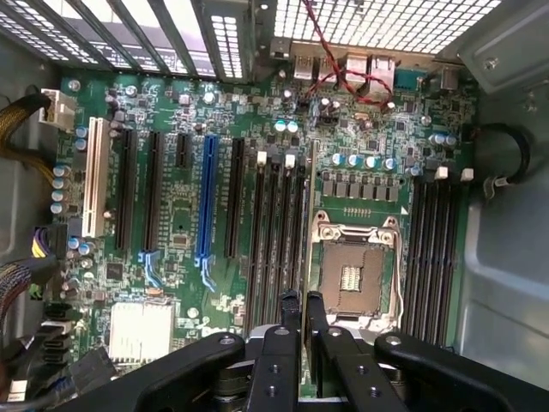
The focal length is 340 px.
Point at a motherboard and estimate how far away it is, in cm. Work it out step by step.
Position in the image: (212, 197)
Endpoints: (60, 222), (465, 217)
Size in pixels = √((465 - 60)² + (222 - 217)²) = 405 px
Physical size ≈ 31.4 cm
Distance from the camera = focal length × physical size / size in pixels = 340 × 31.4 / 405 = 26.4 cm
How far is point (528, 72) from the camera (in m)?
0.182
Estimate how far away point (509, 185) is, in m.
0.231
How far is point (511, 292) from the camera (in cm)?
21.9
